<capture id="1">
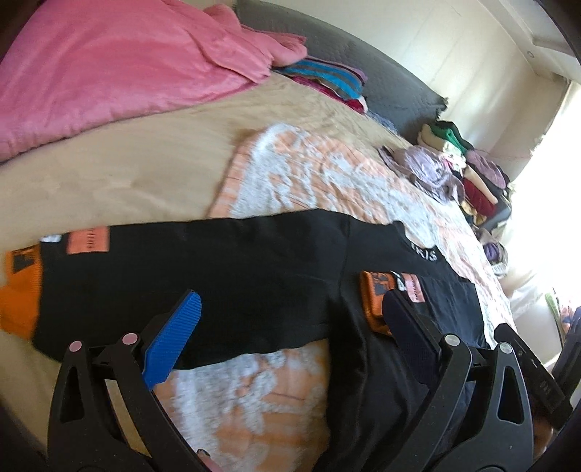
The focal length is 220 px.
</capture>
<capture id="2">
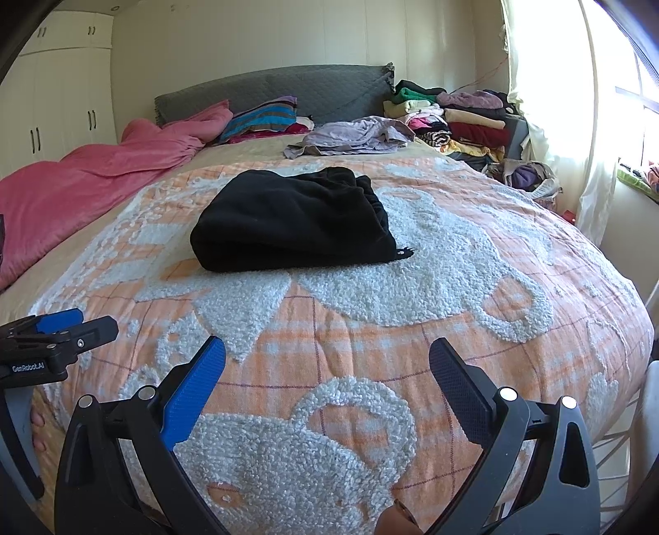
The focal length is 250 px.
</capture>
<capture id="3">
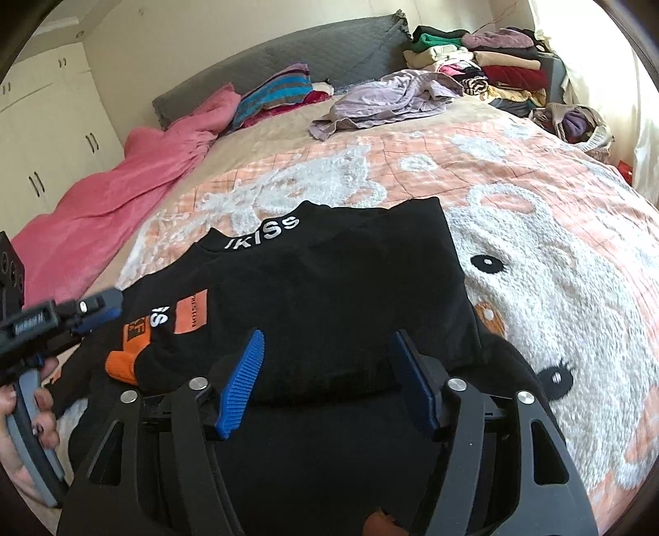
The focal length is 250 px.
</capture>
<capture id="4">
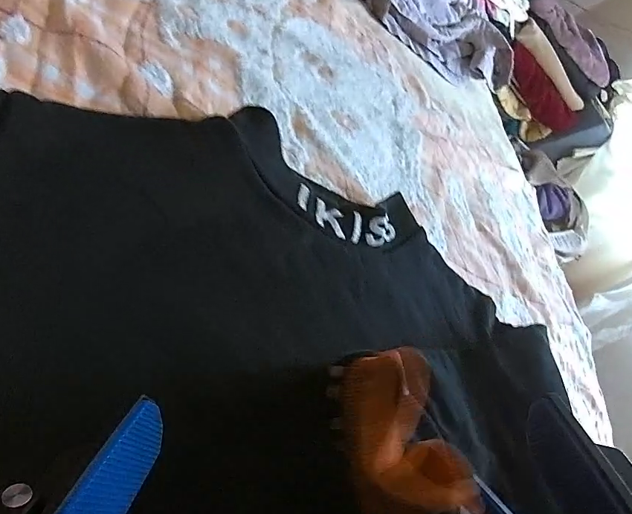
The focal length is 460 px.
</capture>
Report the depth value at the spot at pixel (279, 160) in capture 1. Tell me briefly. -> It's roughly 36.3 cm from the lens.
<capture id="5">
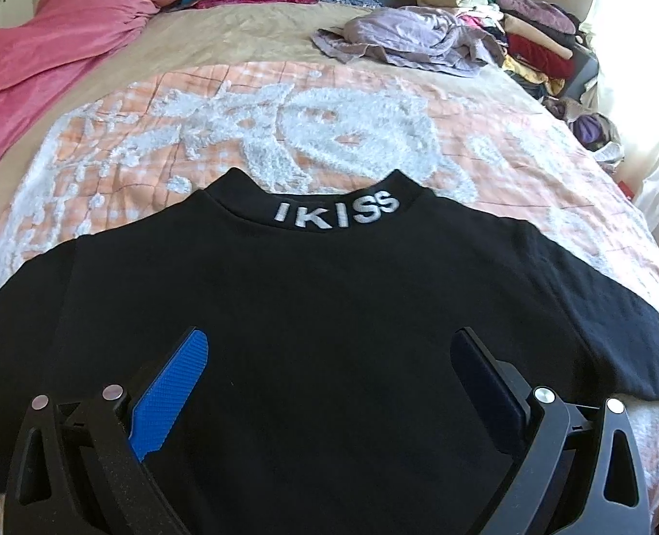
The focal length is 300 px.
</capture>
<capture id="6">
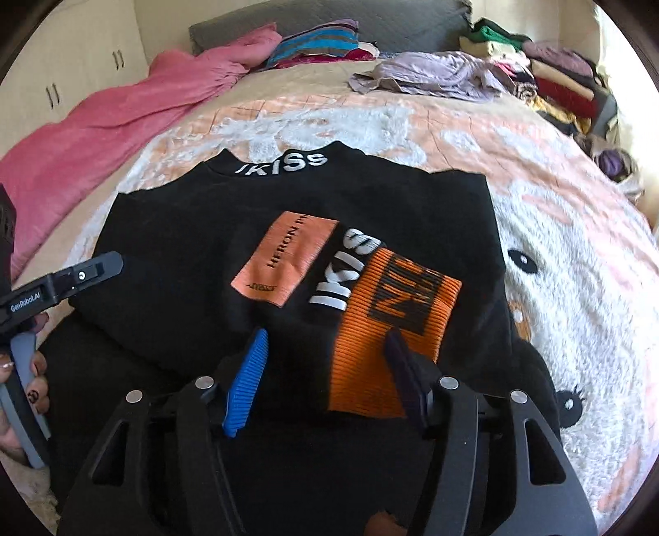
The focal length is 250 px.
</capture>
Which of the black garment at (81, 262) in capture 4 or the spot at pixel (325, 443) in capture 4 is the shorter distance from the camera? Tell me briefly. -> The black garment at (81, 262) in capture 4 is in front.
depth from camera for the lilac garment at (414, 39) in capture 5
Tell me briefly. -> Depth: 49.8 cm.
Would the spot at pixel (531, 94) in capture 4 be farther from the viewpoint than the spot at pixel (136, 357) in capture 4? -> Yes.
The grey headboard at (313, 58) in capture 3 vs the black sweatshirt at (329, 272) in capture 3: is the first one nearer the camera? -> No.
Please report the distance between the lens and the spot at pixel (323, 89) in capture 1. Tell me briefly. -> Roughly 133.5 cm.
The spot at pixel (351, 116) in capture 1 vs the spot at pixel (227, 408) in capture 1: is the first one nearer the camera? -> No.
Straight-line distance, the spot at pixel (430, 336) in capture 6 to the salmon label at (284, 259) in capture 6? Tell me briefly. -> Roughly 8.9 cm in a straight line.
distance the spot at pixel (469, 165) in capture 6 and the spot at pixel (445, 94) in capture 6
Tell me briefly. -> Just about 41.9 cm.
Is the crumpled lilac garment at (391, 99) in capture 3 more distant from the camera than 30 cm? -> Yes.
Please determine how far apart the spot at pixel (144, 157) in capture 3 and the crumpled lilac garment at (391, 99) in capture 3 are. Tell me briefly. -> I get 93.4 cm.
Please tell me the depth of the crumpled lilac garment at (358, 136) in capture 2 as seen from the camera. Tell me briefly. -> Somewhere near 83.9 cm.
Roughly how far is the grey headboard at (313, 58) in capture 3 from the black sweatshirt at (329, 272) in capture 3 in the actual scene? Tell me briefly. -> They're about 190.7 cm apart.
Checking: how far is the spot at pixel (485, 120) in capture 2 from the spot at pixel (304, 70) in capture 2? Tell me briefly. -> I get 150.0 cm.
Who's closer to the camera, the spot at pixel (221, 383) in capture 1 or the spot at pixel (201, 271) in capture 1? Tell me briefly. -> The spot at pixel (221, 383) in capture 1 sits closer.
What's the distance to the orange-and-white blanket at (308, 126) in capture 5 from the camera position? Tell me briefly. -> Looks like 28.3 cm.
